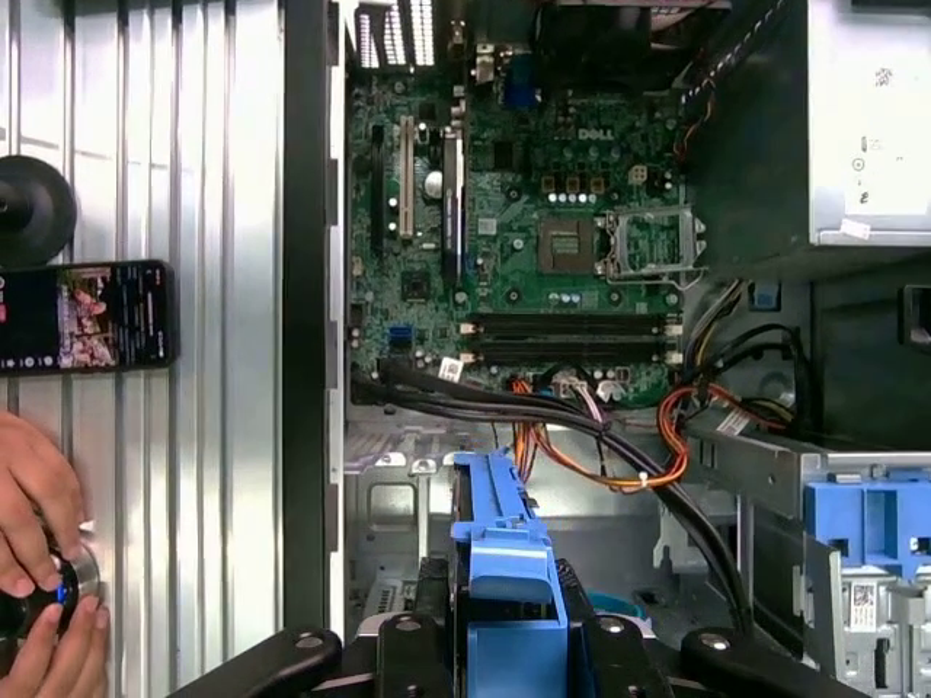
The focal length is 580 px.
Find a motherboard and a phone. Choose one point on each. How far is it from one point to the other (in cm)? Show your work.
Motherboard: pixel (521, 236), depth ≈ 42.3 cm
Phone: pixel (73, 319), depth ≈ 41.5 cm
Offset in the image plane ≈ 33.2 cm
Depth offset = 42.3 - 41.5 = 0.8 cm
Straight-line distance = sqrt(offset in the image plane^2 + depth offset^2) = sqrt(33.2^2 + 0.8^2) = 33.2 cm
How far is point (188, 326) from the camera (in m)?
0.430
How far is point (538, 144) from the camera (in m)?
0.424
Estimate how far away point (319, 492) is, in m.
0.262
